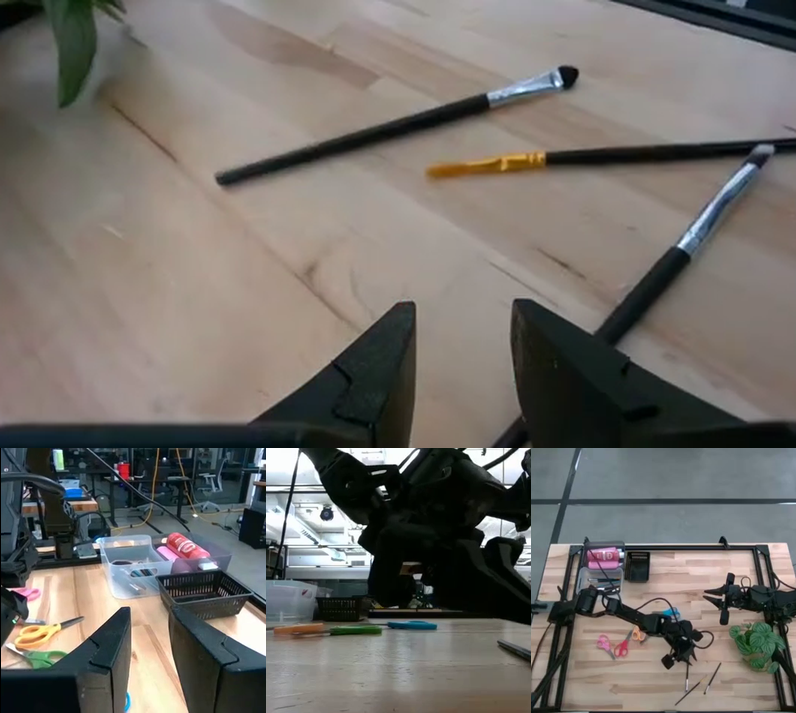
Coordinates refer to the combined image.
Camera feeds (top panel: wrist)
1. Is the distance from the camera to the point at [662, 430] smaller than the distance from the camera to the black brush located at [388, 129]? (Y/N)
Y
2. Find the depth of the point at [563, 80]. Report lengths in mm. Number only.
186
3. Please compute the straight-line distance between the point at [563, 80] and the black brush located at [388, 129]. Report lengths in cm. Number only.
7.0
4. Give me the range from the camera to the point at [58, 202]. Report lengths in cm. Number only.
19.3
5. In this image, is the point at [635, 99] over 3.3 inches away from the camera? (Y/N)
Y
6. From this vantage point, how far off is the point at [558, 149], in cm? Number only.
17.0
